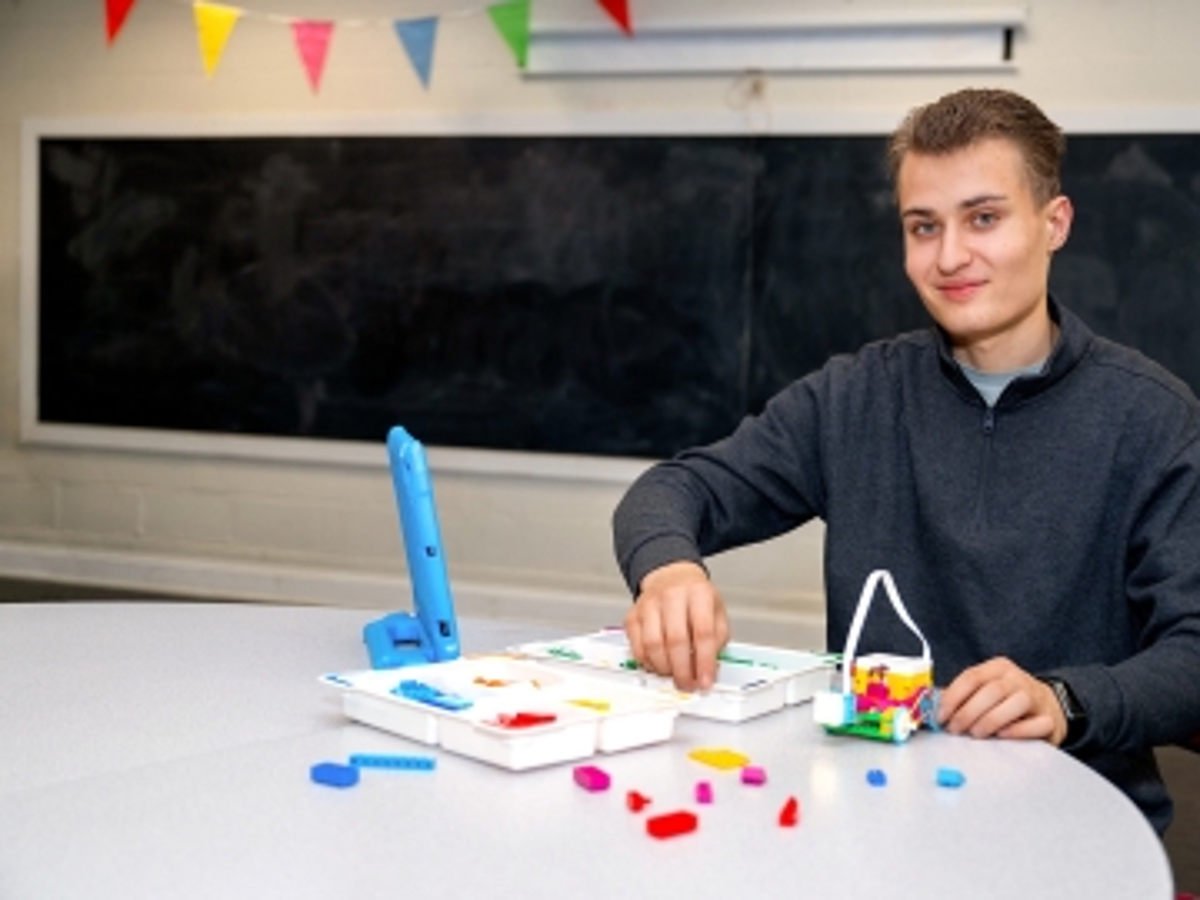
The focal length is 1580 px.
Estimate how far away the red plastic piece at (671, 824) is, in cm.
103.5
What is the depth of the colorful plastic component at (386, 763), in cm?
116.5
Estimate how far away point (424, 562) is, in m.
1.475
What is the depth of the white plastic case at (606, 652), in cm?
144.0
